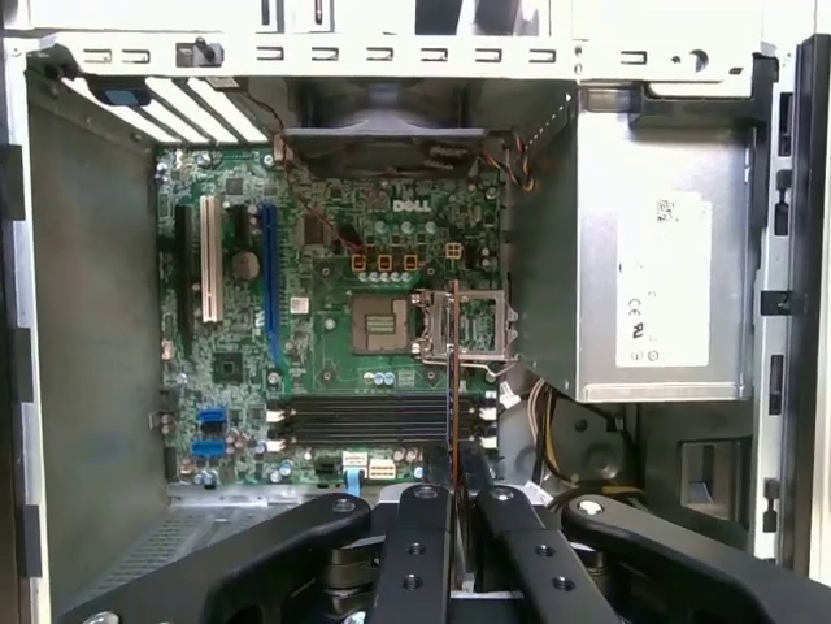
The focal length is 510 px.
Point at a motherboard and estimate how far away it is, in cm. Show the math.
Location: (304, 282)
Edge pixels: (162, 316), (512, 317)
Size in the image = sqrt((512 - 162)^2 + (317 - 316)^2) = 350 px
True size ≈ 24.7 cm
Distance from the camera = focal length * true size / size in the image = 510 * 24.7 / 350 = 36.0 cm
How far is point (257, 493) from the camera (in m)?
0.385
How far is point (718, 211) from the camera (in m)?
0.226
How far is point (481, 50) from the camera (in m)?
0.205
